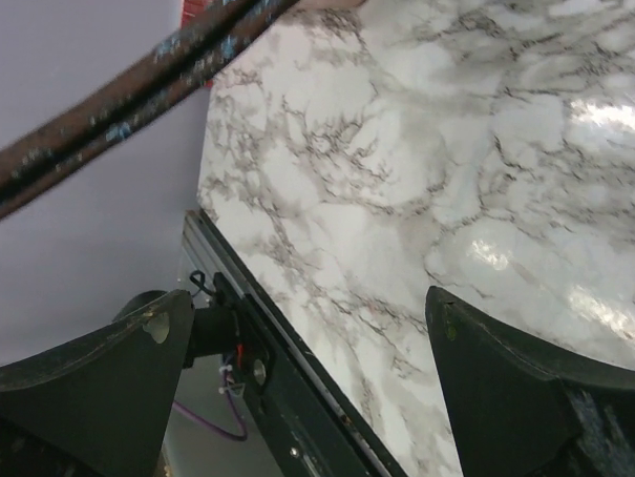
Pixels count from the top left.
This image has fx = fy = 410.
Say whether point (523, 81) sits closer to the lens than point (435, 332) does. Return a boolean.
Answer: false
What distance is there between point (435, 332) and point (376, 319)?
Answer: 198 millimetres
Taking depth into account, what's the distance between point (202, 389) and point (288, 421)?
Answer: 279 millimetres
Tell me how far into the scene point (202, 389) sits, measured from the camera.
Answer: 677 millimetres
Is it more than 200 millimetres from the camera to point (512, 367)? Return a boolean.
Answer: false
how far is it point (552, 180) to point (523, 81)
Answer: 59 millimetres
